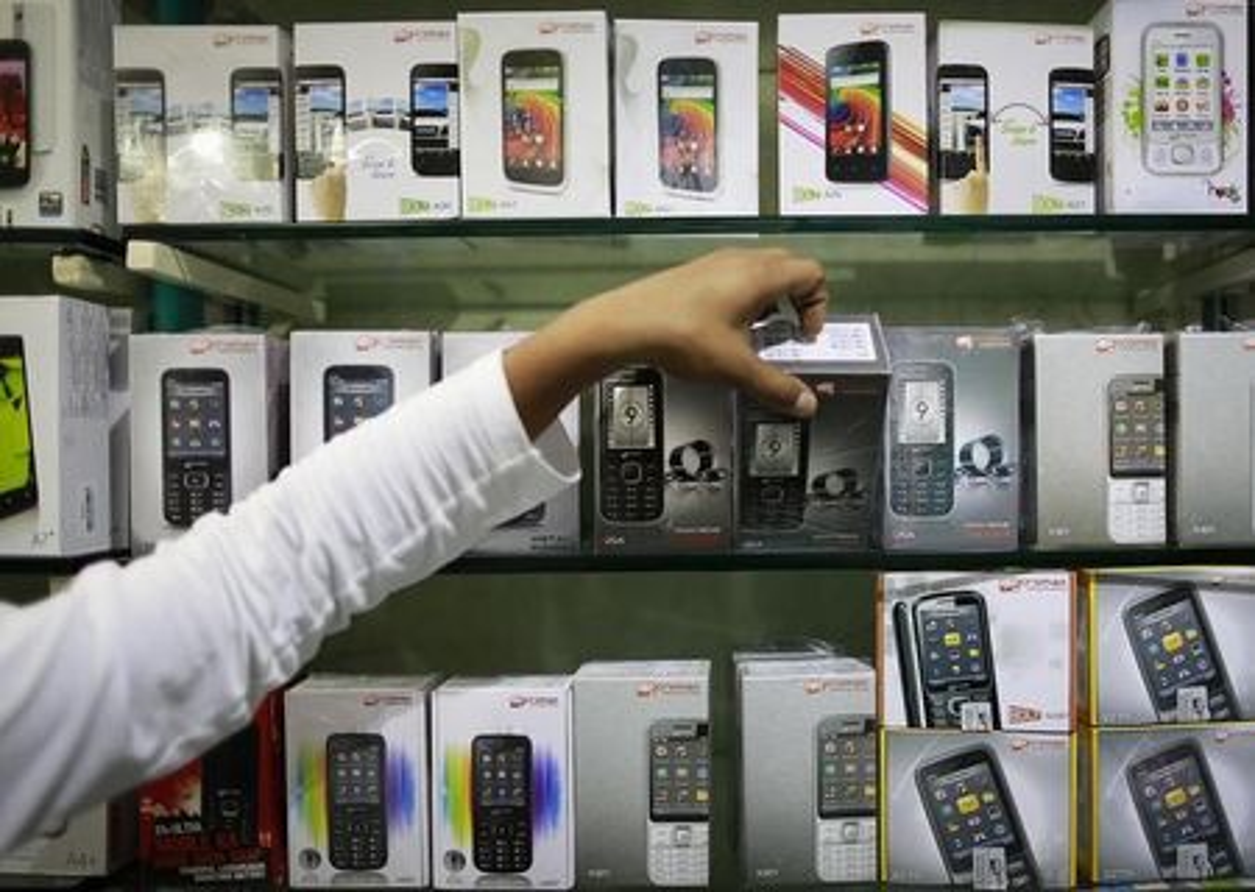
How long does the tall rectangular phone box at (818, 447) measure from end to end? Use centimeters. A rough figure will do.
~18 cm.
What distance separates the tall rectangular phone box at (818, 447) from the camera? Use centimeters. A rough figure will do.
~122 cm.
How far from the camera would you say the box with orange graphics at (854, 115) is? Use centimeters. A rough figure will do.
~123 cm.
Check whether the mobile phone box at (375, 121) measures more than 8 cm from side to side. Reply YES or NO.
YES.
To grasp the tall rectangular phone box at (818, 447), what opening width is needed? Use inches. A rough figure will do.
~4 in.
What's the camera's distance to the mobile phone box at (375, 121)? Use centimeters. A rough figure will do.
~124 cm.
